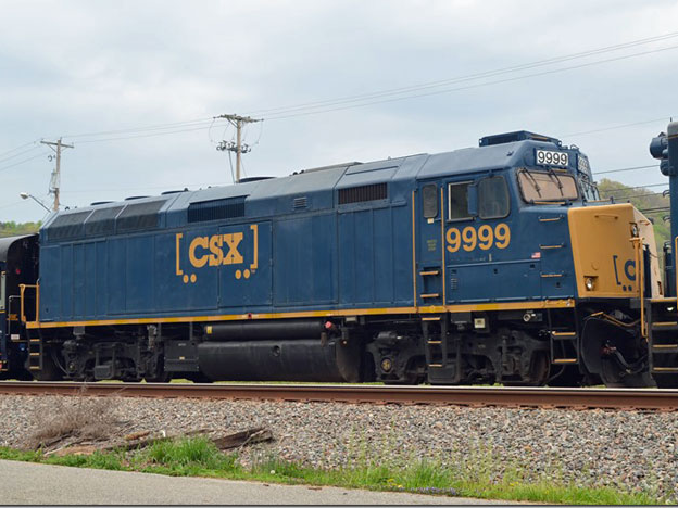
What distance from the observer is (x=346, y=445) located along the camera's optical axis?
10961 millimetres

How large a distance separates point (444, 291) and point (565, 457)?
7393 mm

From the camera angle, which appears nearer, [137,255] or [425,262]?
[425,262]

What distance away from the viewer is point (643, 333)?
14.7 metres

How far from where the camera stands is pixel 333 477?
938 cm

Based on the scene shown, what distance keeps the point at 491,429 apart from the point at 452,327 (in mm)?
5772

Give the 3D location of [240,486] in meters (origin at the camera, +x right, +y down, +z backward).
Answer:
(-0.87, 2.07, -8.44)

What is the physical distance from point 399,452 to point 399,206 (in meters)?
7.81

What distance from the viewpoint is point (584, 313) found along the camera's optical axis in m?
15.6

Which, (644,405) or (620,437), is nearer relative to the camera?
(620,437)

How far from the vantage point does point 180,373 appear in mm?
23808

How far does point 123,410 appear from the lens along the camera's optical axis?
15.0 m

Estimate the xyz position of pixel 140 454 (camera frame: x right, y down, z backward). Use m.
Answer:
(-2.32, 2.34, -11.09)

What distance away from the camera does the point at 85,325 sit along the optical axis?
2223 cm

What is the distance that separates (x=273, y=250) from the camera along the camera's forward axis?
19.4 meters

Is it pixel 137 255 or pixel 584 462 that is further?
pixel 137 255

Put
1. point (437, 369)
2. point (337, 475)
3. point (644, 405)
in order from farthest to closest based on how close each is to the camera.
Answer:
point (437, 369)
point (644, 405)
point (337, 475)

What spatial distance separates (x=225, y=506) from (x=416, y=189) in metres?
10.9

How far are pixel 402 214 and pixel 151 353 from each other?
7.32m

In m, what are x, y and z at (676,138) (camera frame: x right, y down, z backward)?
(5.33, -1.83, -15.00)

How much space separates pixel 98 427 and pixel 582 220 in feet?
27.1

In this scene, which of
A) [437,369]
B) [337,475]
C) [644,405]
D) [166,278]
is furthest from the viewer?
[166,278]

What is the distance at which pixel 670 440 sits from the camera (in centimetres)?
981
